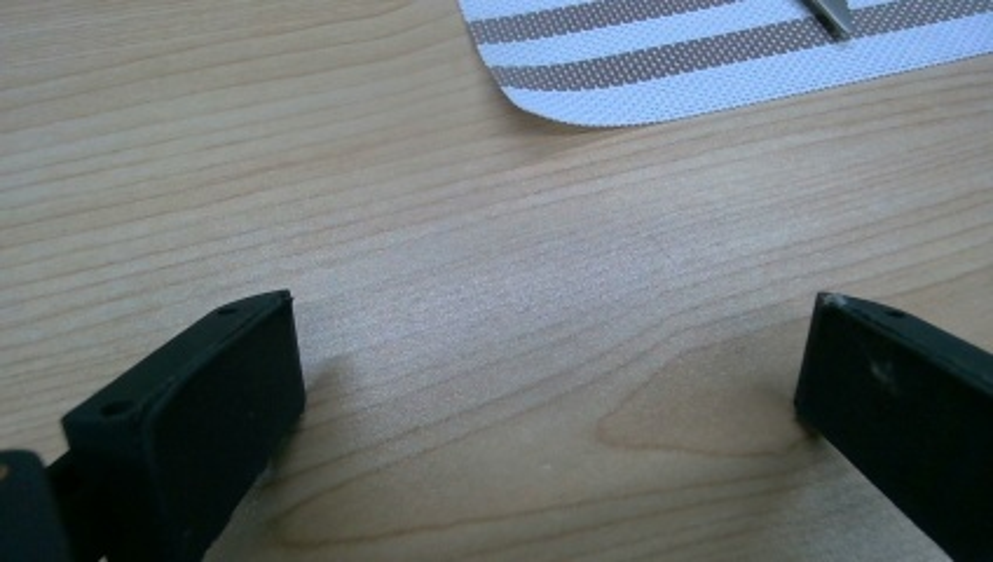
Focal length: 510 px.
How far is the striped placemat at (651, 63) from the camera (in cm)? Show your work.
Real span ≈ 12.4 cm
Endpoints: (485, 63), (944, 63)
Span in the image = 944 − 485 = 459 px
Distance from the camera = focal length × real span / span in the image = 510 × 12.4 / 459 = 13.8 cm
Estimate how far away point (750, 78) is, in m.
0.134
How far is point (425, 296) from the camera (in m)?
0.107
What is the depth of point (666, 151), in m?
0.124
